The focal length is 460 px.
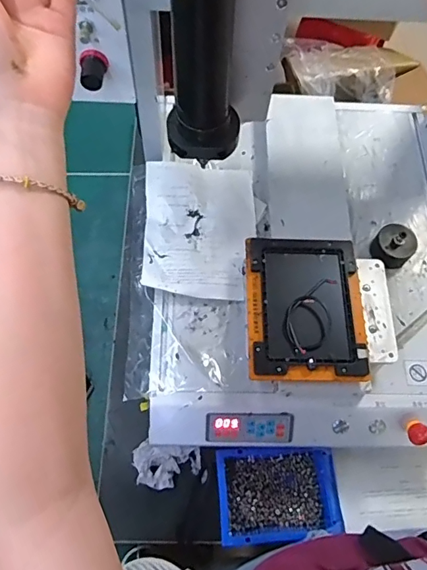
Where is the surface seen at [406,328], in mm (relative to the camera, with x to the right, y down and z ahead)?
(278, 63, 660)

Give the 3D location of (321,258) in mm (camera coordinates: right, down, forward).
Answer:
(150, -36, 638)

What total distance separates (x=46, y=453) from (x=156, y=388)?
1.231 ft

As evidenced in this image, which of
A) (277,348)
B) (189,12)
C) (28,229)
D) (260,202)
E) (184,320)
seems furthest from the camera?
(260,202)

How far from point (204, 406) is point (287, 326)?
154 mm

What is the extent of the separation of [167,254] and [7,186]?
41.2 centimetres

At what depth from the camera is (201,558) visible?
0.864 metres

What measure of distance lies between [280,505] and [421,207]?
1.735 feet

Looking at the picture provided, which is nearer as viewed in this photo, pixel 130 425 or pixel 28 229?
pixel 28 229

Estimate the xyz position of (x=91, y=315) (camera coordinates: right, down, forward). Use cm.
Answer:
(-22.5, 5.7, 84.7)

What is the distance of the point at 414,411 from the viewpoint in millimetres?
627

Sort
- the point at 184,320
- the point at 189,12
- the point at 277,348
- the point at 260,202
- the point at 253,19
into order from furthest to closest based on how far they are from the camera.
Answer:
the point at 260,202 > the point at 184,320 > the point at 277,348 > the point at 253,19 > the point at 189,12

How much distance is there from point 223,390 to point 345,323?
18.5 centimetres

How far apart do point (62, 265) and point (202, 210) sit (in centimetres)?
44.3

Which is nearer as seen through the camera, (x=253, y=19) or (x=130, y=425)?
(x=253, y=19)

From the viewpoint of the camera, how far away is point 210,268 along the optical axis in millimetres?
671

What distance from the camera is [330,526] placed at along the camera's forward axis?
2.200 ft

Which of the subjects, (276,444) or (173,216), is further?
(173,216)

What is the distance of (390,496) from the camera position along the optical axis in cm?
70.6

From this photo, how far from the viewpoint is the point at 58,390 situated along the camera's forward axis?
0.263 meters

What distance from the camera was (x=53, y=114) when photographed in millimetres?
281

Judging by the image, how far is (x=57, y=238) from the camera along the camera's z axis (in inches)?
11.04

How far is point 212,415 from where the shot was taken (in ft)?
2.015
